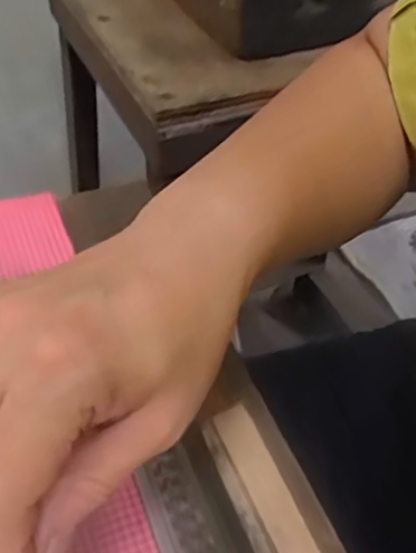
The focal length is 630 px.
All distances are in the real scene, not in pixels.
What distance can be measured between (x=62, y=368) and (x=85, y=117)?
0.67 meters

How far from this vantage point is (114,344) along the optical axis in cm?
18.2

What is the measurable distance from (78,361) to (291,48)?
0.42m

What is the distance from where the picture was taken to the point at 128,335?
18.5cm

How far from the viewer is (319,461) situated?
46.5 centimetres

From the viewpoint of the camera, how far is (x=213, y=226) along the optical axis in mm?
229

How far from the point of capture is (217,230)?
0.23 m

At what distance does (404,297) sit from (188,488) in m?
0.49

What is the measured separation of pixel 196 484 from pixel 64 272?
0.10m

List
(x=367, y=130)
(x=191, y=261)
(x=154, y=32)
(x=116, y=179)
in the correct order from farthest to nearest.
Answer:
(x=116, y=179)
(x=154, y=32)
(x=367, y=130)
(x=191, y=261)

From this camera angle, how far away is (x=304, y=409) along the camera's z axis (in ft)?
1.58

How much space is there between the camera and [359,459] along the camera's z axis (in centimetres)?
46.5

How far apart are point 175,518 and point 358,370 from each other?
295 mm

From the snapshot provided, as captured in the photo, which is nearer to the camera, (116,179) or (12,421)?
(12,421)

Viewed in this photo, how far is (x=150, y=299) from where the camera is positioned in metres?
0.20

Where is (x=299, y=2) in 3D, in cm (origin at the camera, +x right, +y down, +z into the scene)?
(7.3, -21.8, 50.3)

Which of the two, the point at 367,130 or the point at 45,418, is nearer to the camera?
the point at 45,418

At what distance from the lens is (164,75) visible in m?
0.49

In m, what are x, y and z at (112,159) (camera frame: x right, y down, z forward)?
(-0.129, -0.159, 0.857)

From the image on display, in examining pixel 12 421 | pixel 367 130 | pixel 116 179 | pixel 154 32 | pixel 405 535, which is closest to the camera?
pixel 12 421

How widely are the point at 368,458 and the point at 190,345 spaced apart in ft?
1.03

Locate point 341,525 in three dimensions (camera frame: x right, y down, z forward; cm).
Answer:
(9.3, 17.4, 44.4)

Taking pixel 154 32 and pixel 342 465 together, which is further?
pixel 154 32
